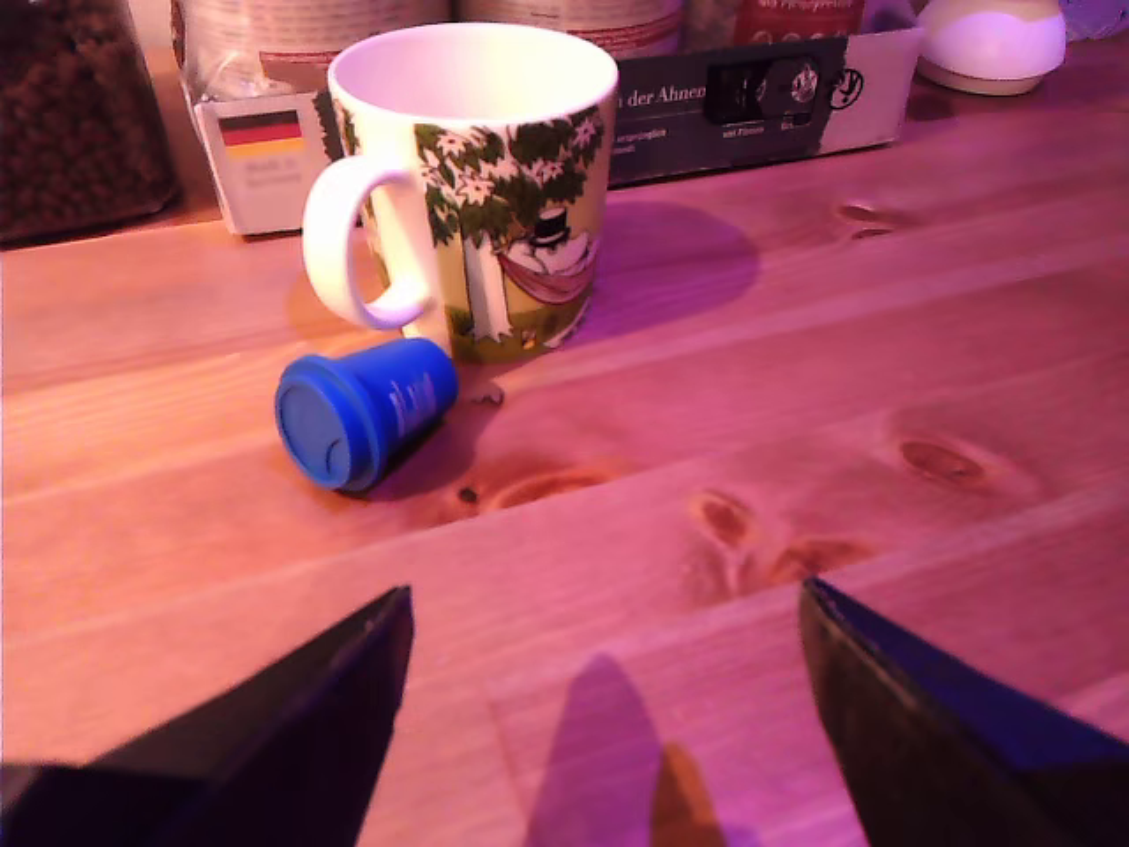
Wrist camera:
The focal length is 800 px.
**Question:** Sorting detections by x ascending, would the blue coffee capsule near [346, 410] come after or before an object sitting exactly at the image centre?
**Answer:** before

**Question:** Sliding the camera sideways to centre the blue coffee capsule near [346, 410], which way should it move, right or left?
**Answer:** left

